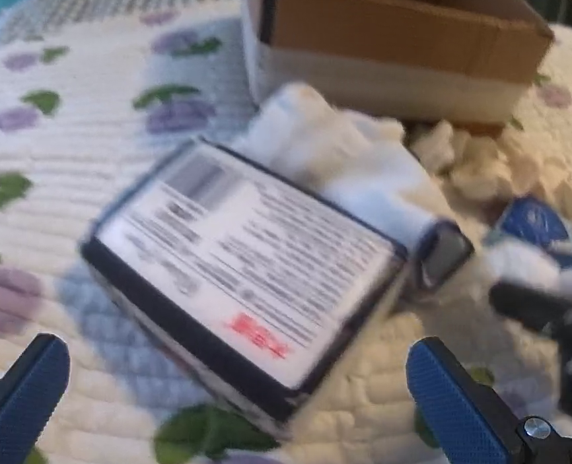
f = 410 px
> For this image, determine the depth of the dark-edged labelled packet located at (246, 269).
It's about 14.3 centimeters away.
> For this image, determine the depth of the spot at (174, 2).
It's about 41.5 centimeters away.
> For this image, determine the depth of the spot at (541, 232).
It's about 21.9 centimeters away.
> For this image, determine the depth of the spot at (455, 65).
It's about 23.7 centimeters away.
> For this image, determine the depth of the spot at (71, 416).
It's about 14.1 centimeters away.
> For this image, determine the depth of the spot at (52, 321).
It's about 16.4 centimeters away.
